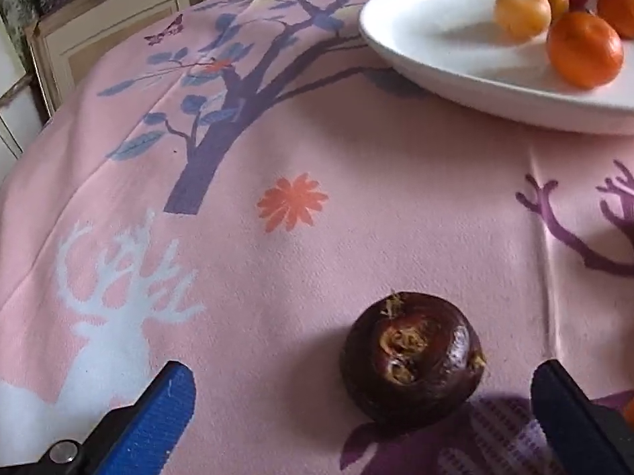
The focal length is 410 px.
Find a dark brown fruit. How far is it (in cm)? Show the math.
Location: (410, 361)
Edges: (357, 403), (463, 315)
Size in the image = √((463 - 357)² + (403 - 315)²) = 138 px
Actual size ≈ 3.8 cm
Distance from the camera = focal length · actual size / size in the image = 410 · 3.8 / 138 = 11.3 cm
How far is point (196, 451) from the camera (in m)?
0.12
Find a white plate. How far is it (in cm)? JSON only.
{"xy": [433, 29], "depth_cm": 26.7}
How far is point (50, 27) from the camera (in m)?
0.85
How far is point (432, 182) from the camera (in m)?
0.18
